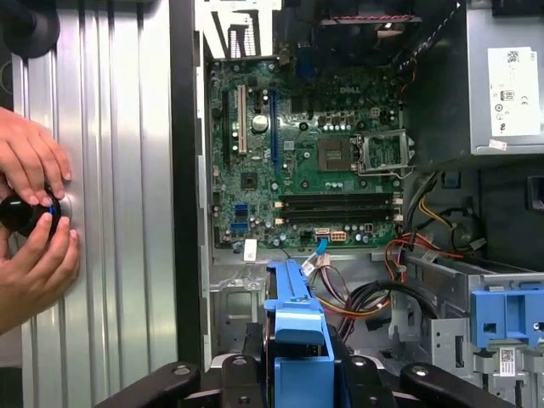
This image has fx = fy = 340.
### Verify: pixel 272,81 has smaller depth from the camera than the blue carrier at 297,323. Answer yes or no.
No.

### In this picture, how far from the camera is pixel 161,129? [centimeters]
45.4

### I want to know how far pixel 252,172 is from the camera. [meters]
0.432

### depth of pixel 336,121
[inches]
16.8

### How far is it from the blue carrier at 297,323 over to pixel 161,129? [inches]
15.6

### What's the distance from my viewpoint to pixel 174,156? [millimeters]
277

